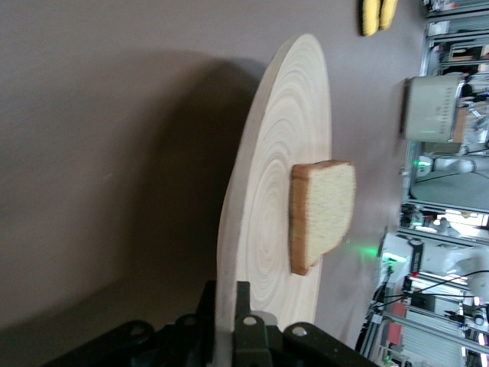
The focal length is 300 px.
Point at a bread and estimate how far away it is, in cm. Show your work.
Pixel: (323, 186)
Edge pixels: (318, 260), (324, 161)
Size in the image = sqrt((324 - 318)**2 + (260 - 161)**2) = 99 px
Actual size ~ 9.5 cm
Depth = focal length * actual size / size in the image = 300 * 9.5 / 99 = 28.8 cm
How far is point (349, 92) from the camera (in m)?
0.497
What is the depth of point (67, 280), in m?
0.138
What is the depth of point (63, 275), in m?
0.136
